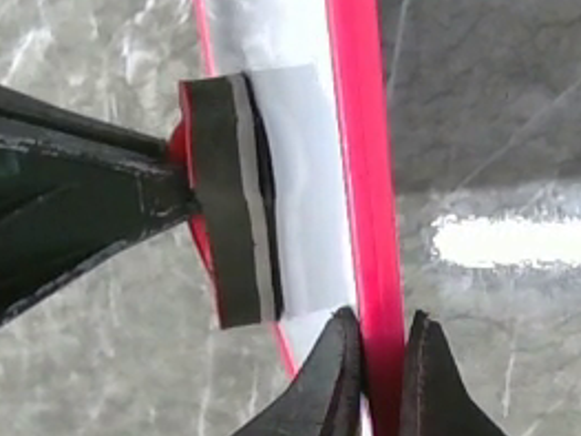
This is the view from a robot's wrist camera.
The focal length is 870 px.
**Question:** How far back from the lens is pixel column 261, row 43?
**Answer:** 8.6 inches

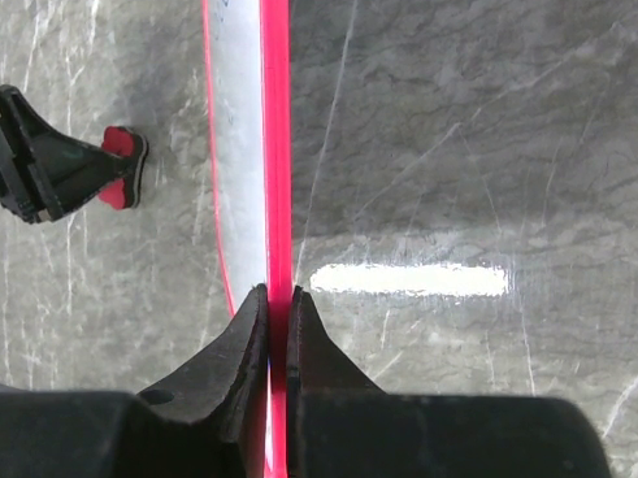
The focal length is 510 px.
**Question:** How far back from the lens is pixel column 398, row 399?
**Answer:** 1.3 inches

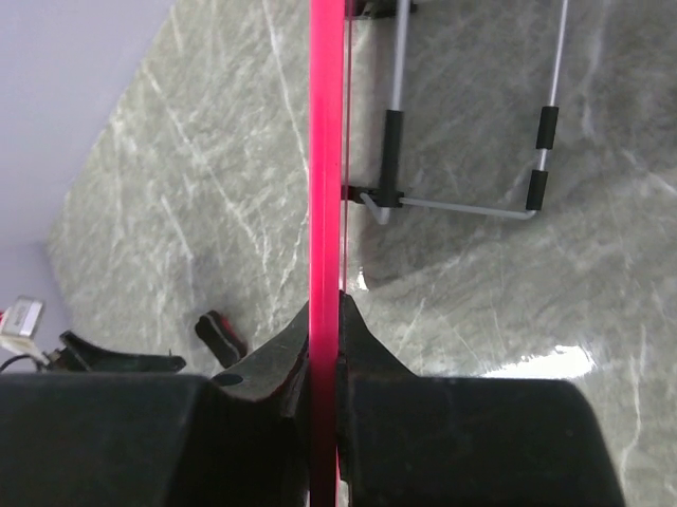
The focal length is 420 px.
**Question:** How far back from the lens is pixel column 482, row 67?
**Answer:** 11.6 inches

